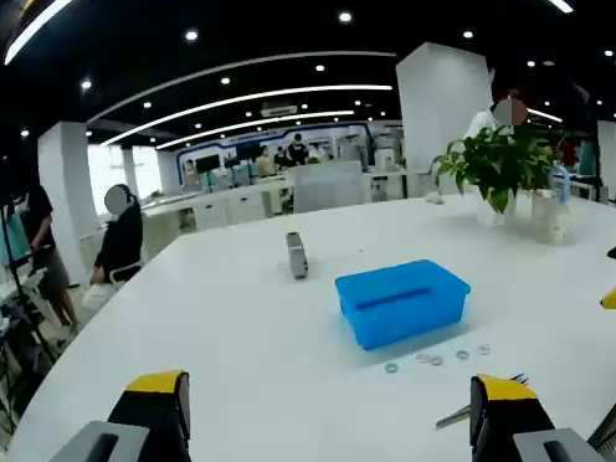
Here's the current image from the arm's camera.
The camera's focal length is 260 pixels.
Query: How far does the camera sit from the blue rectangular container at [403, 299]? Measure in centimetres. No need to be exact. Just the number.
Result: 40
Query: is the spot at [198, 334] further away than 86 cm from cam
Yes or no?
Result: no
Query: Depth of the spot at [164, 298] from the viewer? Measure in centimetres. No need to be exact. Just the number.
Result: 53
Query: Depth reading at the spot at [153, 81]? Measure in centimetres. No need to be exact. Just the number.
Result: 270
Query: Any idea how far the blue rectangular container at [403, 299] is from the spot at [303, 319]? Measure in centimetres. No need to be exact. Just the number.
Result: 16
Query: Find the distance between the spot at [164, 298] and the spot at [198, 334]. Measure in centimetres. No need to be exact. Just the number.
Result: 21
